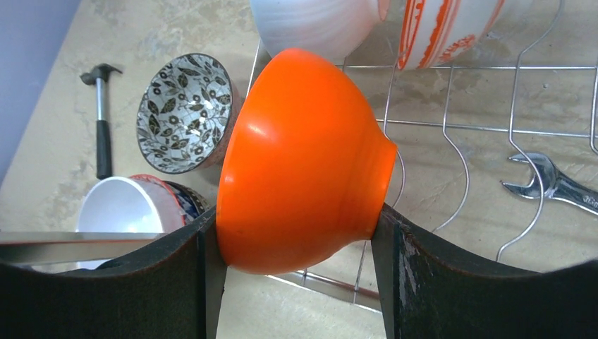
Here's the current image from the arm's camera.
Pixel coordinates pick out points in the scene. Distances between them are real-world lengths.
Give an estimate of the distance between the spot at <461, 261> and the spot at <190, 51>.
388 millimetres
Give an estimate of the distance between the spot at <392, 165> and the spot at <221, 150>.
183 millimetres
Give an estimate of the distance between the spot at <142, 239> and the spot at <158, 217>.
54 millimetres
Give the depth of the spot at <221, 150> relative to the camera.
273 millimetres
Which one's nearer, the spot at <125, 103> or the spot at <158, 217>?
The spot at <158, 217>
